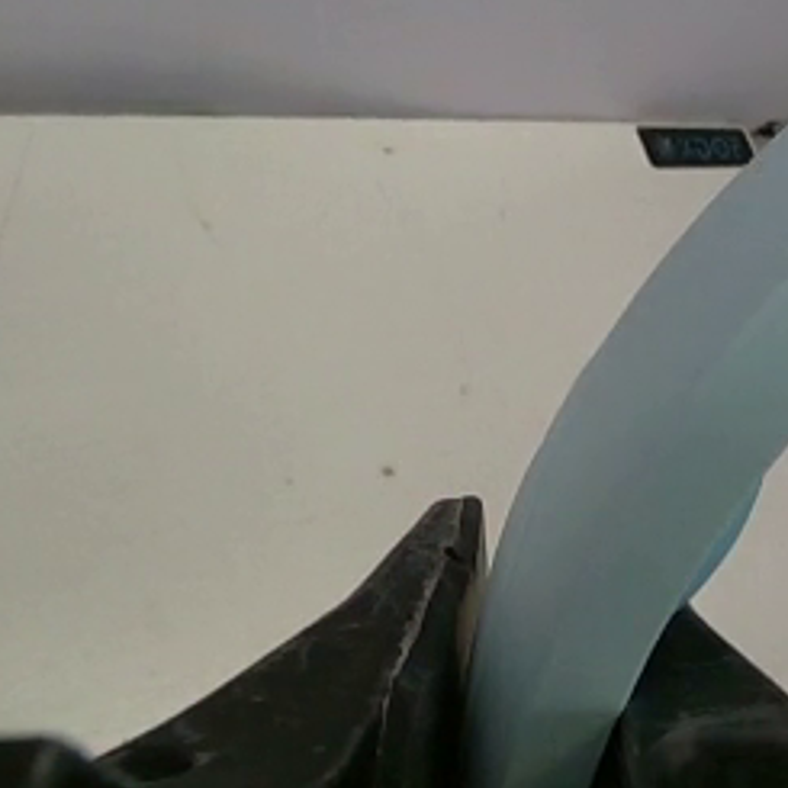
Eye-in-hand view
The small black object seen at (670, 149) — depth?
900 mm
